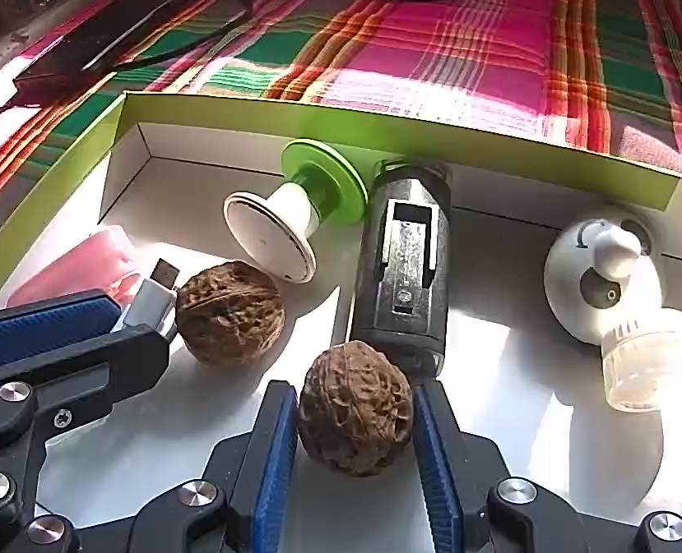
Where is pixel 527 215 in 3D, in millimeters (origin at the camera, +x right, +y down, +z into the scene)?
(63, -20, 162)

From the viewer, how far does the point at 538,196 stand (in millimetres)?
155

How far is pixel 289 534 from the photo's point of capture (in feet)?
0.374

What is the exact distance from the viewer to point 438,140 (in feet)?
0.505

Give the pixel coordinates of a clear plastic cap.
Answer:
(651, 364)

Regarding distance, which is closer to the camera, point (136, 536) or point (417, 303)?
point (136, 536)

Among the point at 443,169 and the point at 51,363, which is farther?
the point at 443,169

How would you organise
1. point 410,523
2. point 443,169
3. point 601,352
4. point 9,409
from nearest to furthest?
point 9,409
point 410,523
point 601,352
point 443,169

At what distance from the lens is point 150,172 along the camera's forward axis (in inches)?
7.87

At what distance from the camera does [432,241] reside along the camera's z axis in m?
0.138

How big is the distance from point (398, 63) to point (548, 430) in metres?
0.191

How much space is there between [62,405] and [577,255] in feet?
0.447

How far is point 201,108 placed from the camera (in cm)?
17.5

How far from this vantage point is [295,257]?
142mm

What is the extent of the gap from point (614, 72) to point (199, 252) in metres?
0.231

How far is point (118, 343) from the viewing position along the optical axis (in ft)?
0.382

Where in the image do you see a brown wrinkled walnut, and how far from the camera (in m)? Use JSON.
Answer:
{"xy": [356, 418], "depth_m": 0.103}

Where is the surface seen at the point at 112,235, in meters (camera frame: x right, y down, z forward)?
(-0.074, -0.013, 0.152)

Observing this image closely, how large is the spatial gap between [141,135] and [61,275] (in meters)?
0.080
